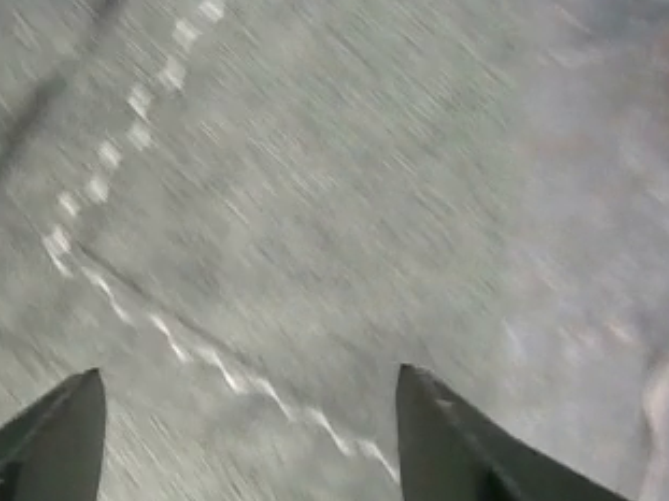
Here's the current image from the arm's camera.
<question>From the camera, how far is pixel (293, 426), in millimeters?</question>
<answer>It's roughly 263 millimeters from the lens.</answer>
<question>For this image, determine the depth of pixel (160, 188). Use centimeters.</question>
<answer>Estimated at 21.8 centimeters.</answer>
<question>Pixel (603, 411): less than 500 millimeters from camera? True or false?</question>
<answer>True.</answer>
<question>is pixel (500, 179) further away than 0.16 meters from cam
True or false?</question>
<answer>True.</answer>
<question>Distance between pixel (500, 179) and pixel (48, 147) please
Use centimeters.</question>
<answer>Straight line: 17.0 centimeters.</answer>
